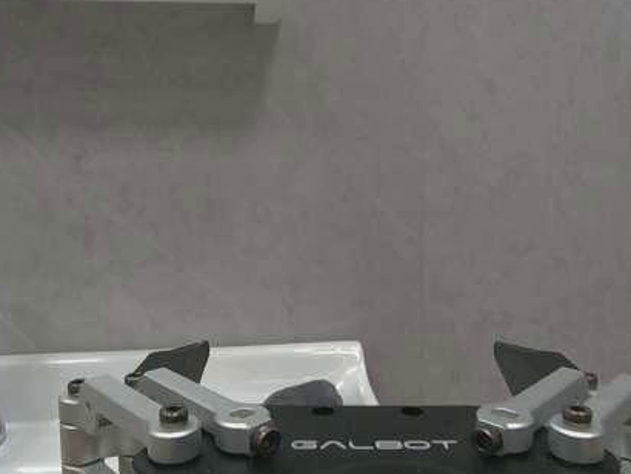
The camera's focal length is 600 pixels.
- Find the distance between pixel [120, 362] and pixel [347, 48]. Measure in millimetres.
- Roughly 423 millimetres
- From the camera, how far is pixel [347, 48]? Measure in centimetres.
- Roughly 65.4 centimetres
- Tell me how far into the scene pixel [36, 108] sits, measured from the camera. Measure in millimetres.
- Roughly 626 millimetres
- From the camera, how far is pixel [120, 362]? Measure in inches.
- Roughly 25.8 inches
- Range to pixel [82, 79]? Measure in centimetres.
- Roughly 62.8 centimetres
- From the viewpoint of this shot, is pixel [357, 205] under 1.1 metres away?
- Yes
